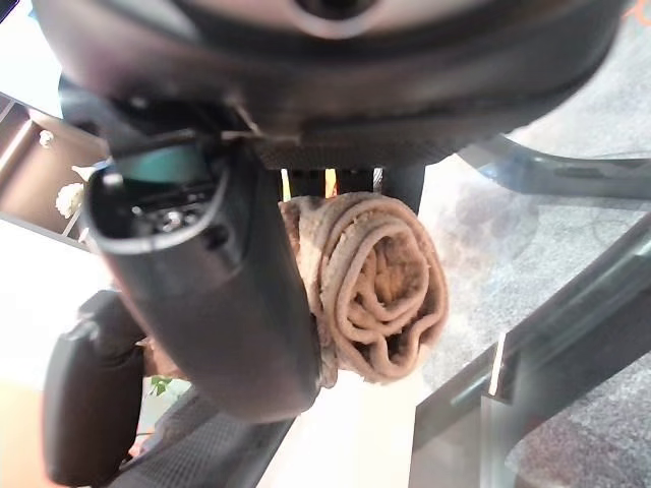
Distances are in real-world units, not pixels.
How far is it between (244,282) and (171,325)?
20mm

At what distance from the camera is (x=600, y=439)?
1.496ft

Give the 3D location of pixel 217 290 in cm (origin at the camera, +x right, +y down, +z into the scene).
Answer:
(-2.4, 0.8, 6.7)

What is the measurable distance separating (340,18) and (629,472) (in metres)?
0.644

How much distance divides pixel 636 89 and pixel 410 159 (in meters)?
0.896

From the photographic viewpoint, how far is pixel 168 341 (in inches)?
2.88

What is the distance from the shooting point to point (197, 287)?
0.066m

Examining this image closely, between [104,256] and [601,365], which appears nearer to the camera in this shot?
[104,256]

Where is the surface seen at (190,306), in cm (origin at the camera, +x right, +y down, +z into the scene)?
(-3.0, 1.2, 6.8)

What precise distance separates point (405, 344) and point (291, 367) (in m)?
0.030

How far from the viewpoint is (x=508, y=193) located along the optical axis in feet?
2.690

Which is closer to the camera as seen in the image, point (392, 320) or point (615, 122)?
point (392, 320)

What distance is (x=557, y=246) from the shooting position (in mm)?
648

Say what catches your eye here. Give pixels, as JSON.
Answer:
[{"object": "rolled-up cloth", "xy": [381, 286]}]

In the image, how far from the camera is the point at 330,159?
71 millimetres

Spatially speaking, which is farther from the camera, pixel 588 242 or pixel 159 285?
pixel 588 242

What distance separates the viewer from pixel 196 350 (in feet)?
0.250

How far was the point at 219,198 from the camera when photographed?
2.41 inches
